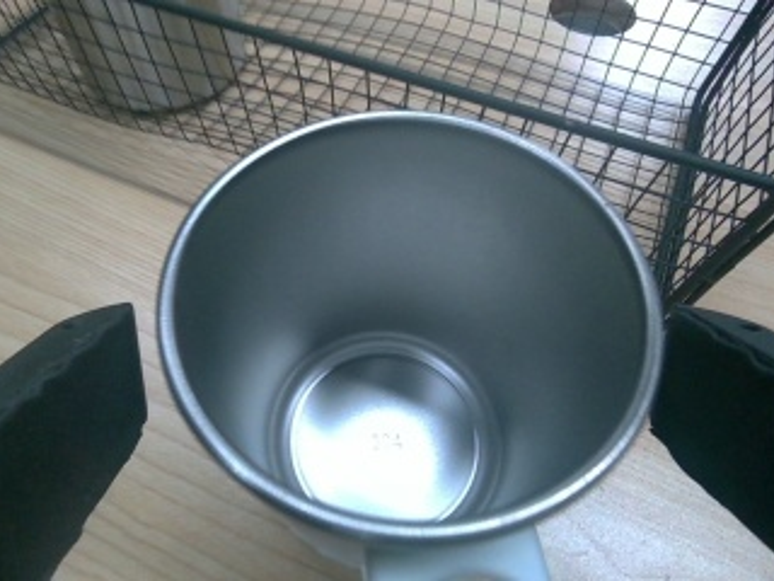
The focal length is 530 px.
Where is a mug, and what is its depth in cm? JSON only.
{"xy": [412, 332], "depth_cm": 13.5}
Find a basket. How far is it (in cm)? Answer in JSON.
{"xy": [659, 90], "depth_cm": 27.1}
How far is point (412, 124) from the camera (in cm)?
9.5
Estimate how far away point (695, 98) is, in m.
0.263
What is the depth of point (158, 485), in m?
0.174
